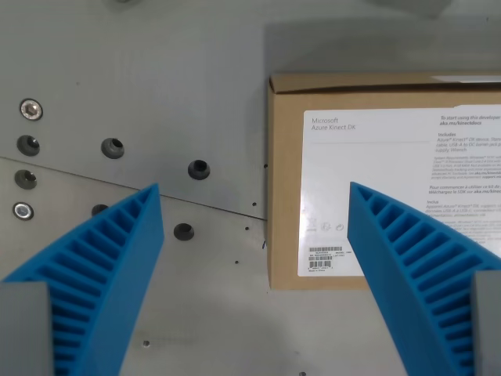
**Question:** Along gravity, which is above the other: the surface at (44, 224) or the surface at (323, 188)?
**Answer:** the surface at (323, 188)

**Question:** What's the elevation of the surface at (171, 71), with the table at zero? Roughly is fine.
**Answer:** approximately 0 inches

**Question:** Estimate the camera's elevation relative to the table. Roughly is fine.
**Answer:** approximately 14 inches

